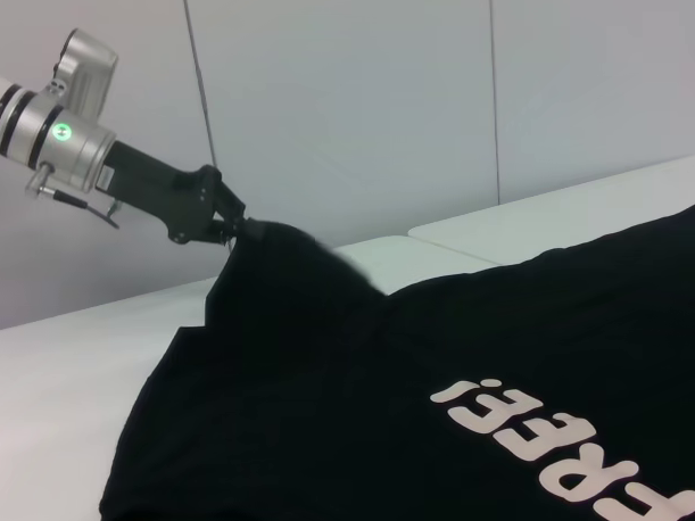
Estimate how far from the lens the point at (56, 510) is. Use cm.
approximately 39.2 cm
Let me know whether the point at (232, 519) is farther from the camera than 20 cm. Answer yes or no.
yes
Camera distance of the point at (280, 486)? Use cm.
approximately 37.2 cm
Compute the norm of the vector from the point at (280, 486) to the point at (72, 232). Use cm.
approximately 52.3 cm
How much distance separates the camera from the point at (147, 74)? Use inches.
approximately 30.9 in
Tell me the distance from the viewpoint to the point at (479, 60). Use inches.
approximately 36.5 in
